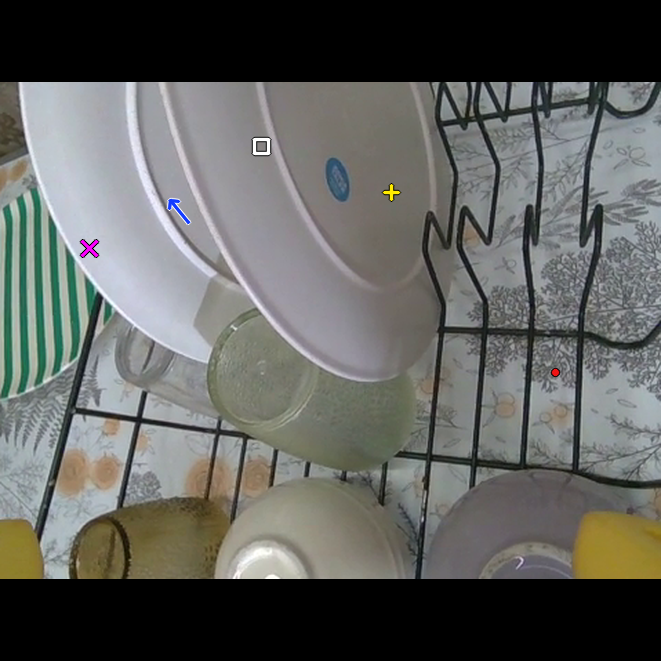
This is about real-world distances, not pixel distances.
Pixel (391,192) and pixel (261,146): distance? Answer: 10.7 cm
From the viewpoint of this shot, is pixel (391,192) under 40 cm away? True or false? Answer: true
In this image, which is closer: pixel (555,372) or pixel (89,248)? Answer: pixel (89,248)
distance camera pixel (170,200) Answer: 24.6 cm
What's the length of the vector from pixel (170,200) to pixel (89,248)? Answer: 4.4 cm
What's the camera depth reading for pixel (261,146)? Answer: 19.7 cm
